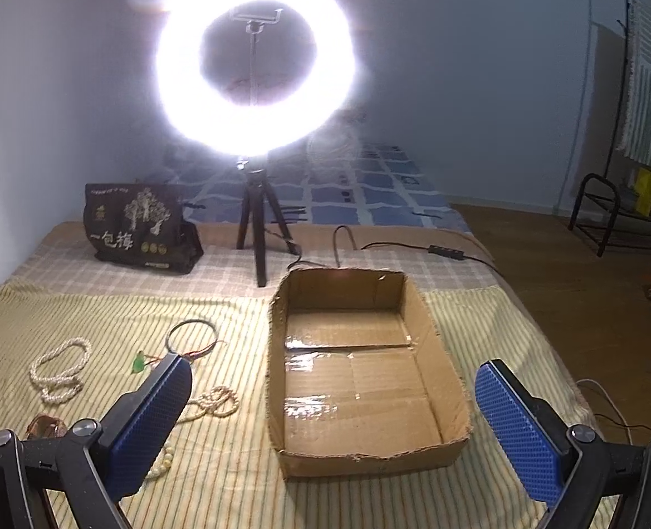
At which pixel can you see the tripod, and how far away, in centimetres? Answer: 258,215, 53 cm
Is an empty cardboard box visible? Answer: yes
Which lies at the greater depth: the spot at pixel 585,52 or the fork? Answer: not in the image
